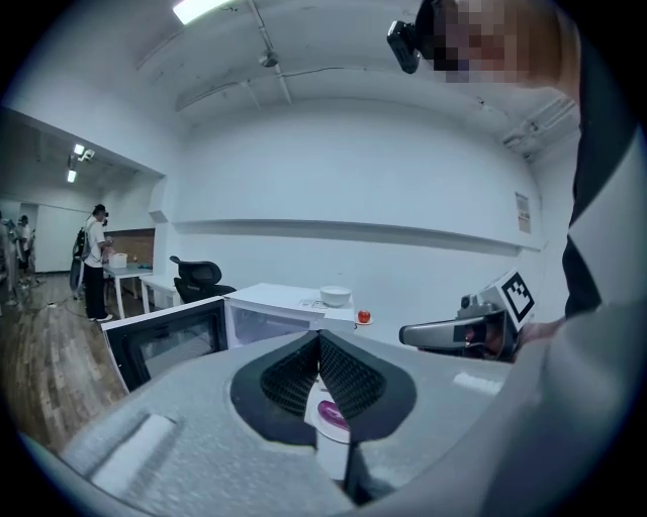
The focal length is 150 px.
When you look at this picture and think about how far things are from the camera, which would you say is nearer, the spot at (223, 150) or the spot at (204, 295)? Of the spot at (223, 150) and the spot at (204, 295), nearest the camera position is the spot at (204, 295).
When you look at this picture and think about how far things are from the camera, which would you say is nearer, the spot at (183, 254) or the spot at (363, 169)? Of the spot at (183, 254) and the spot at (363, 169), nearest the camera position is the spot at (363, 169).
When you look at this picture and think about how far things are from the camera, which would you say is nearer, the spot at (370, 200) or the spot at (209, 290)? Of the spot at (370, 200) and the spot at (209, 290), nearest the camera position is the spot at (209, 290).
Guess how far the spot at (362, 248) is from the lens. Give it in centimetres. The range from the camera to the spot at (362, 248) is 149 cm.
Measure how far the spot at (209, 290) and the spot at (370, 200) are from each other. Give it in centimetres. The Euclidean distance from the spot at (209, 290) to the spot at (370, 200) measures 144 cm.
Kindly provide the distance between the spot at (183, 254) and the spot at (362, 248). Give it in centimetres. Measured in 3D, the distance from the spot at (183, 254) to the spot at (362, 248) is 241 cm.
